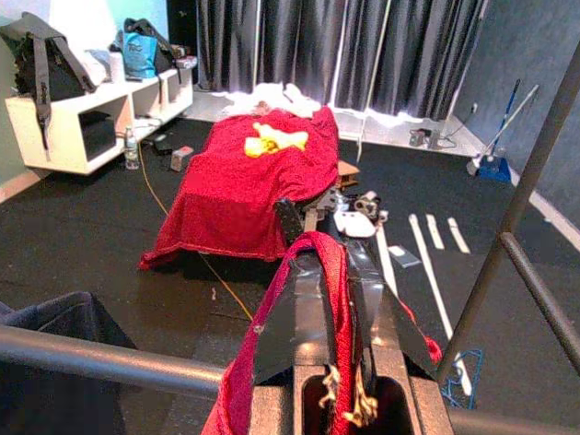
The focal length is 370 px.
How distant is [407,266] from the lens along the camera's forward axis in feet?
5.37

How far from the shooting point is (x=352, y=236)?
1625 mm

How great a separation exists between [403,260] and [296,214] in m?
0.75

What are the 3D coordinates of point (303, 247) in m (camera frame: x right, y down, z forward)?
(0.004, 0.008, 0.096)

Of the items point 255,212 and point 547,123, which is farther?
point 255,212

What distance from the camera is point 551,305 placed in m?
0.42

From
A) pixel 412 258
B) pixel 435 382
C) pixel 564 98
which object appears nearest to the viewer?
pixel 435 382

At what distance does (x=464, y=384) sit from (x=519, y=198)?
0.90 metres

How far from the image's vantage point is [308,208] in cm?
123.7

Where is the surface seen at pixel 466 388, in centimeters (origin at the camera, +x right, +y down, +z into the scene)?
(55.5, 53.6, 116.2)

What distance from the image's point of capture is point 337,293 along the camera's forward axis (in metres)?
0.08

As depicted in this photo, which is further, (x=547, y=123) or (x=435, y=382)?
(x=547, y=123)

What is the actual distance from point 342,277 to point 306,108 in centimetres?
165.2

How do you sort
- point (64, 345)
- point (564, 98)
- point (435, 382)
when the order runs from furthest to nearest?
point (564, 98), point (64, 345), point (435, 382)

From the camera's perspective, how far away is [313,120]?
5.273 ft

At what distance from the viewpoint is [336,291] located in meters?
0.08

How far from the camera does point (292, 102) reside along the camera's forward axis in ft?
5.40

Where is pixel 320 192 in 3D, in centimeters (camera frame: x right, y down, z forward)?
(10.6, -8.7, 125.3)

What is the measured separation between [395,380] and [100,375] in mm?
191

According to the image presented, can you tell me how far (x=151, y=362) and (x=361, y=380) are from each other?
0.17 metres

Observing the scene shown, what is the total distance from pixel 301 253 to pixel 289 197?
3.546 ft

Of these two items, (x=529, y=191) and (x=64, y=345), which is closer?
(x=64, y=345)

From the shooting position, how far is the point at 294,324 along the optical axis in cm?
6.8
